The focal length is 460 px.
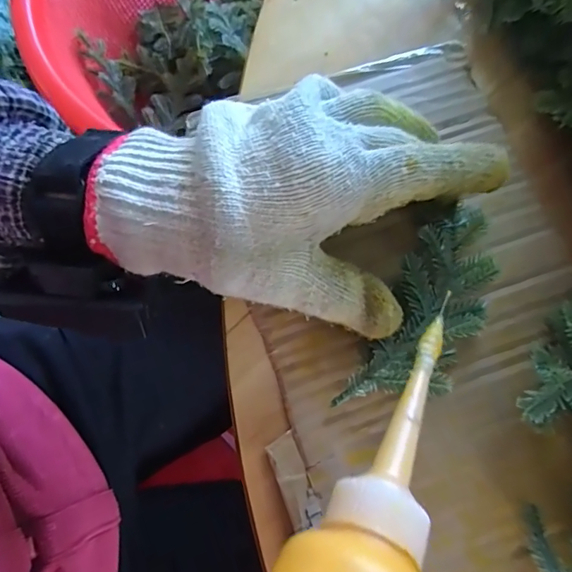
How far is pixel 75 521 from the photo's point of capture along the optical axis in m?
0.30

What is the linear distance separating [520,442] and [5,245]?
266 millimetres

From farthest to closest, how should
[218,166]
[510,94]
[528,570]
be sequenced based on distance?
[510,94] → [528,570] → [218,166]

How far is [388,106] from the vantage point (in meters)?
0.22

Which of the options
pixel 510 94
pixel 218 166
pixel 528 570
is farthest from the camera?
pixel 510 94

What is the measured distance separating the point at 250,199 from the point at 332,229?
0.04 meters

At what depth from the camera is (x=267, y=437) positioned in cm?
22.5

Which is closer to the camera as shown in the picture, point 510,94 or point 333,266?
point 333,266

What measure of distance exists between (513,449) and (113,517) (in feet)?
0.93

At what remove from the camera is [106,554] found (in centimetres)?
32.5

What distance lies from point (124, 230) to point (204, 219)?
0.118 ft

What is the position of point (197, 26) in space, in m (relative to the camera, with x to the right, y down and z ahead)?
(-0.094, -0.276, 0.491)

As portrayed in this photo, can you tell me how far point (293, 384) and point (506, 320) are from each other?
11.5 centimetres

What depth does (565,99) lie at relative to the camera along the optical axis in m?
0.26

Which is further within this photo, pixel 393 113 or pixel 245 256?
pixel 393 113

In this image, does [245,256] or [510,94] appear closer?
[245,256]

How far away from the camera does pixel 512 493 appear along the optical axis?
213 mm

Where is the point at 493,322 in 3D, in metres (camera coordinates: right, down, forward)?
(0.107, 0.019, 0.237)

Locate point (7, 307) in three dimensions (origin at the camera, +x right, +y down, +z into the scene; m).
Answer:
(-0.131, 0.010, 0.216)

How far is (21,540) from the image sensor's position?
278 mm

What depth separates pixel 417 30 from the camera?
28.2 centimetres

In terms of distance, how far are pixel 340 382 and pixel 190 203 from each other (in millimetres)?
112

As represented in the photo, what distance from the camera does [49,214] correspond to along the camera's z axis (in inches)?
7.96
